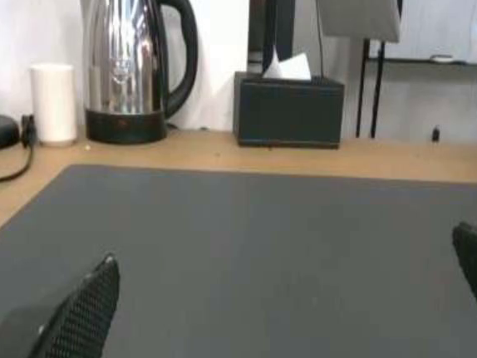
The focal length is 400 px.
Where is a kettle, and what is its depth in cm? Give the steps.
Position in the image: (130, 100)
Edges: (84, 51), (197, 51)
Span in the image = 197 - 84 = 113 px
True span ≈ 19.9 cm
Depth = focal length × true span / span in the image = 400 × 19.9 / 113 = 70.4 cm
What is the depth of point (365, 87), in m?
2.693
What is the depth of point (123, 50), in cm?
67.4
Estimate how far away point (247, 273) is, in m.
0.360
